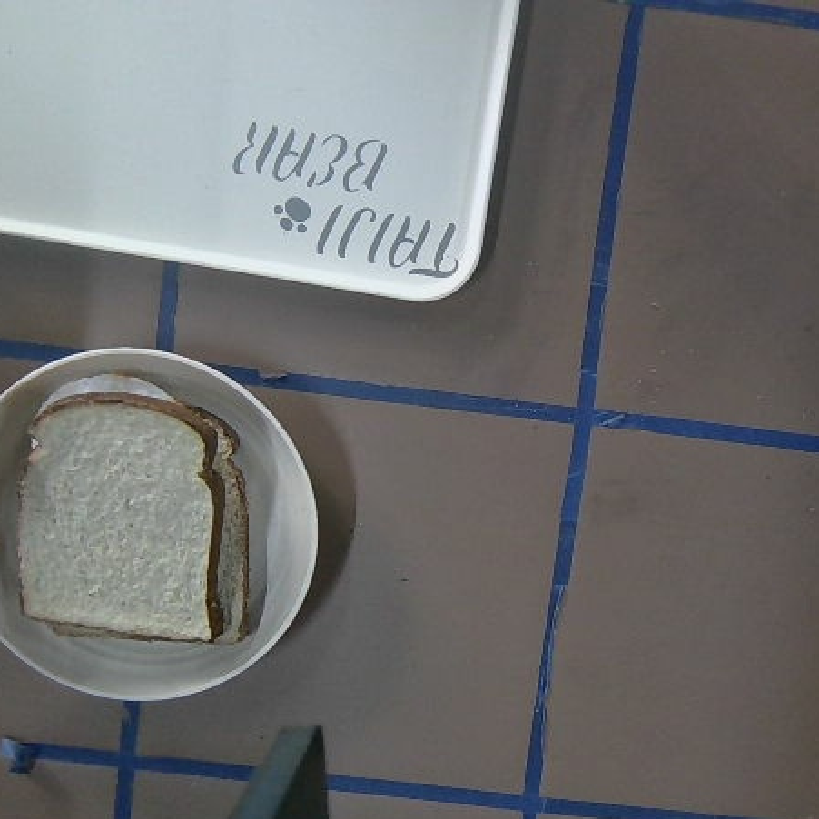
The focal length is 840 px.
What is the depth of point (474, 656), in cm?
50.2
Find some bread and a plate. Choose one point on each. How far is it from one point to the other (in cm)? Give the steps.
Bread: at (133, 518), depth ≈ 45.1 cm
Plate: at (104, 667), depth ≈ 48.9 cm
Offset in the image plane ≈ 9.6 cm
Depth offset = 48.9 - 45.1 = 3.8 cm
Total distance = sqrt(offset in the image plane^2 + depth offset^2) = sqrt(9.6^2 + 3.8^2) = 10.3 cm
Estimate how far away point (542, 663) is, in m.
0.503
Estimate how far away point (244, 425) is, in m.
0.473
